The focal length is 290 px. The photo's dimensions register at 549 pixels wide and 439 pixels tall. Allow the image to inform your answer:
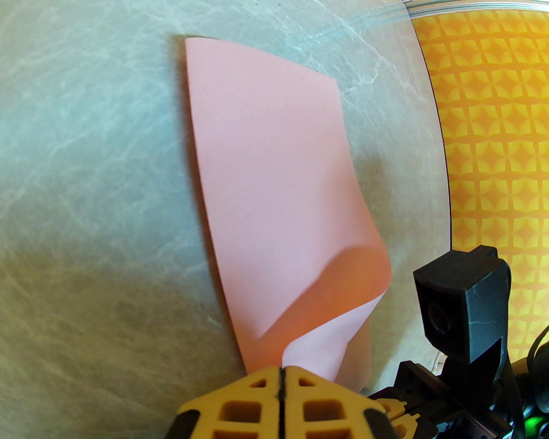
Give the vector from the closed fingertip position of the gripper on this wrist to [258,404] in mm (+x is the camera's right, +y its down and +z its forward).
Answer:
(1, 1, -25)

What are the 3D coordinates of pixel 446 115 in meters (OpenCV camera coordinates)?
(0.345, -0.228, 0.458)

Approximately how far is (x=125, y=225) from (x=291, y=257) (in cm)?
6.3

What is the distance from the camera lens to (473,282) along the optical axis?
0.09 metres

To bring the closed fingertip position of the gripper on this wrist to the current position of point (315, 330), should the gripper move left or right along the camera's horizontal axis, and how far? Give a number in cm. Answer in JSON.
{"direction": "right", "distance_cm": 2.3}

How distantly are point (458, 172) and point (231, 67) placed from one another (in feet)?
1.78

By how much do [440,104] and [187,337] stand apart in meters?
0.60

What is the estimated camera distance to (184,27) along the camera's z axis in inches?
2.82

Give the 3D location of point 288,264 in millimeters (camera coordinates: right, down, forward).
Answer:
(6, 13, 107)

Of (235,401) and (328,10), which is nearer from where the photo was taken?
(235,401)

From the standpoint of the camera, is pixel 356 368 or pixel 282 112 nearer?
pixel 282 112

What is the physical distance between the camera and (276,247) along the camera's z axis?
0.10 m

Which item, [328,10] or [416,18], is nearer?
[328,10]

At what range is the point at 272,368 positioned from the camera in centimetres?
8.3

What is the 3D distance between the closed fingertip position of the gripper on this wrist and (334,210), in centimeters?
7.5

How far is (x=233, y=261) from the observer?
89mm

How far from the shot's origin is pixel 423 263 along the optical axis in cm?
27.4

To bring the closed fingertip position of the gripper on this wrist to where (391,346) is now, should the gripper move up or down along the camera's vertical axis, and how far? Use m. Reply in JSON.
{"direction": "down", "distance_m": 0.050}

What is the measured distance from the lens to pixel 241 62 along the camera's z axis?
0.09m

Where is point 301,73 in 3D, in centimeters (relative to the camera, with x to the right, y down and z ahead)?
(1.3, -7.1, 11.6)

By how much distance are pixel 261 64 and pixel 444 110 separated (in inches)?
20.83

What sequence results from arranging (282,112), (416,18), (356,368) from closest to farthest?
(282,112)
(356,368)
(416,18)

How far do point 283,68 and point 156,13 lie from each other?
2.36 inches

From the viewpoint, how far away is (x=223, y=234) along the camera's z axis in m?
0.09

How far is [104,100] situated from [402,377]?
0.682ft

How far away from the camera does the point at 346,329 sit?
13.3cm

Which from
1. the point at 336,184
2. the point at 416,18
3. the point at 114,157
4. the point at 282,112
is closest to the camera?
the point at 114,157
